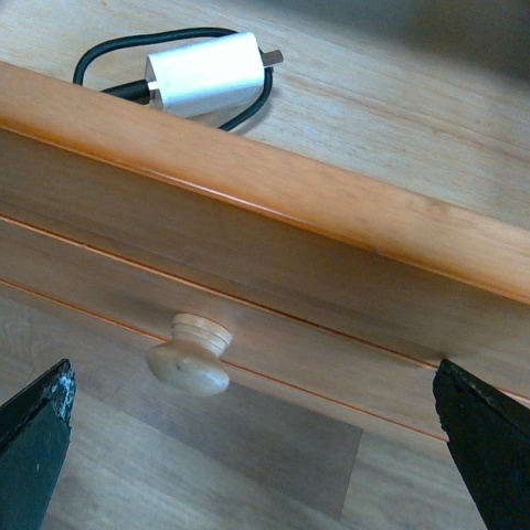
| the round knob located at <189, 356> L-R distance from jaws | 1.3 cm left |
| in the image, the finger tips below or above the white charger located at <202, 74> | below |
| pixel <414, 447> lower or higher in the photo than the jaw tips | lower |
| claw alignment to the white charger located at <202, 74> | 1.2 cm left and 5.0 cm up |
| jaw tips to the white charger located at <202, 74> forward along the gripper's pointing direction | 11.4 cm |
